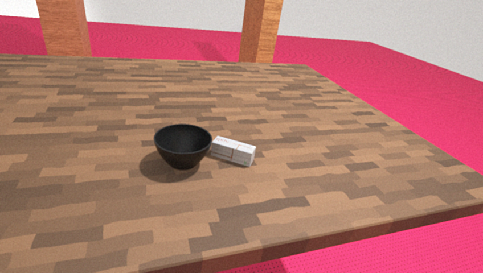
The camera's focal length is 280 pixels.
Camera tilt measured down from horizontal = 30°
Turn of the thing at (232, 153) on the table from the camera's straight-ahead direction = 76°
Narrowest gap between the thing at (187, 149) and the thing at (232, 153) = 0.010 meters
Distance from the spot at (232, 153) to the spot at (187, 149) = 0.071 meters
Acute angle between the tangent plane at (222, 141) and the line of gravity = 88°
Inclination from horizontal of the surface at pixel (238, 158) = 90°
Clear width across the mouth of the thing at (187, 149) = 0.078 meters
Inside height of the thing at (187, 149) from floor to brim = 0.041 meters
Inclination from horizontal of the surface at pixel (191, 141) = 62°
